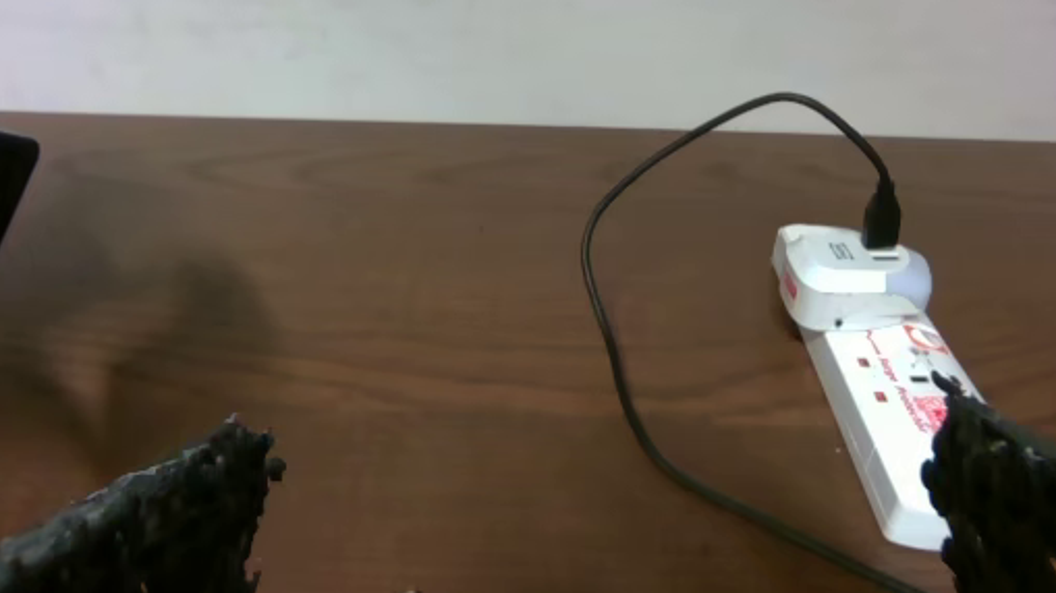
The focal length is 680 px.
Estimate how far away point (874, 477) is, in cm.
27.7
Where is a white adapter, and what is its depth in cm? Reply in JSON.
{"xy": [855, 293], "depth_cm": 32.9}
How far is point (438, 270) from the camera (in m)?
0.416
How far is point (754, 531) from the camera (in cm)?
26.7
